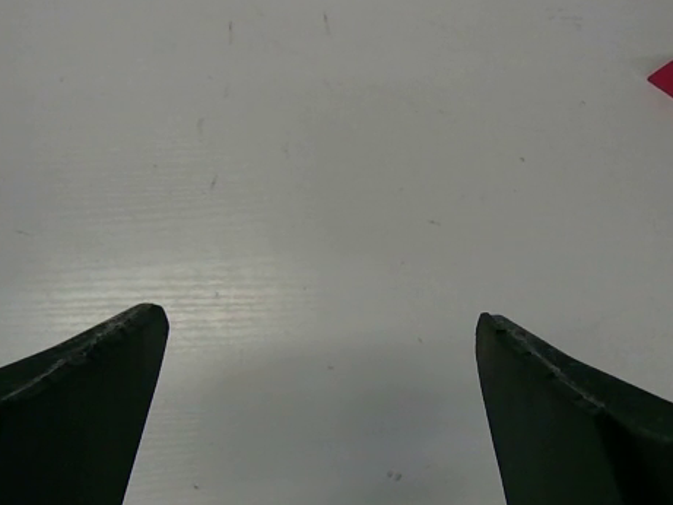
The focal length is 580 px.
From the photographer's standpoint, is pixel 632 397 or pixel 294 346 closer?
pixel 632 397

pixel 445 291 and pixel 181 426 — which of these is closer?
pixel 181 426

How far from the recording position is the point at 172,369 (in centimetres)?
33.9

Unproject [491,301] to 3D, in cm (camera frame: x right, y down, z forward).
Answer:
(10.0, 3.2, 37.1)

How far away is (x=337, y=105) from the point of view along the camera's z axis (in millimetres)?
377

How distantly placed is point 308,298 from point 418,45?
18.8cm

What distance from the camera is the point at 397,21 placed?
392 millimetres

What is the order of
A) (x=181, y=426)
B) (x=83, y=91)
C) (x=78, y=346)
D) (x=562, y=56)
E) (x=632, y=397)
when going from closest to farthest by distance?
(x=632, y=397) → (x=78, y=346) → (x=181, y=426) → (x=83, y=91) → (x=562, y=56)

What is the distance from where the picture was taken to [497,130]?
0.389 metres

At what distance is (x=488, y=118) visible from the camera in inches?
15.35

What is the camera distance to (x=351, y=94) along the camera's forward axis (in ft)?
1.246

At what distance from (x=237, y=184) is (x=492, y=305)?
0.593 ft

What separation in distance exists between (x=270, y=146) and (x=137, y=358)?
0.252 meters

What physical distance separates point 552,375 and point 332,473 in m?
0.272

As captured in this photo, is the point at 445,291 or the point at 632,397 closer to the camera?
the point at 632,397

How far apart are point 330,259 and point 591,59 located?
0.239 metres

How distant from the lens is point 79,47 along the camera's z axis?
0.361 m

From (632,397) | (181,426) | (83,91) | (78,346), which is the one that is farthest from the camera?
(83,91)

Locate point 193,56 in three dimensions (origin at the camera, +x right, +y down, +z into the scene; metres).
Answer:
(-0.092, -0.126, 0.370)

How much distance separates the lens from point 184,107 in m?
0.364

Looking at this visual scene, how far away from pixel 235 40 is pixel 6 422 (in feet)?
1.103

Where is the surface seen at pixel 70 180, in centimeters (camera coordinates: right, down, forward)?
(-16.1, -4.4, 34.8)

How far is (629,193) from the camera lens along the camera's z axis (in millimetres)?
395
